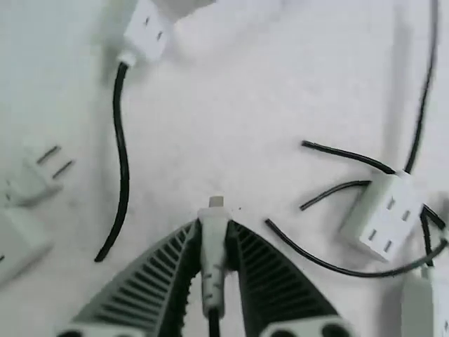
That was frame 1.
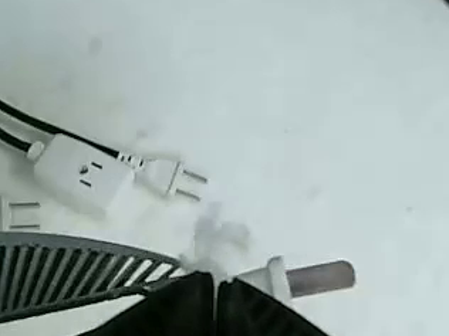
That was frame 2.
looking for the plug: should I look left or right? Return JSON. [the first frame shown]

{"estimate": "right"}

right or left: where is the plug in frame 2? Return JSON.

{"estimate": "left"}

